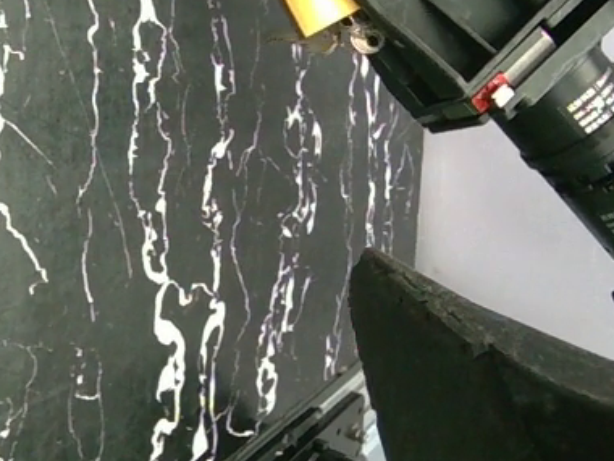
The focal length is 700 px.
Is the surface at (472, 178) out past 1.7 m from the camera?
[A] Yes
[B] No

[B] No

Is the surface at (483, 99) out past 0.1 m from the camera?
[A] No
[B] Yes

[B] Yes

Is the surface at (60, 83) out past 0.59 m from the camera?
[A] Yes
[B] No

[B] No

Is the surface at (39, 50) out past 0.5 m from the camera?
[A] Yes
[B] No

[B] No

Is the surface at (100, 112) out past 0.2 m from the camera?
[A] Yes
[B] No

[A] Yes

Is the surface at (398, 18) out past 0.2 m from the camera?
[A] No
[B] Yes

[B] Yes

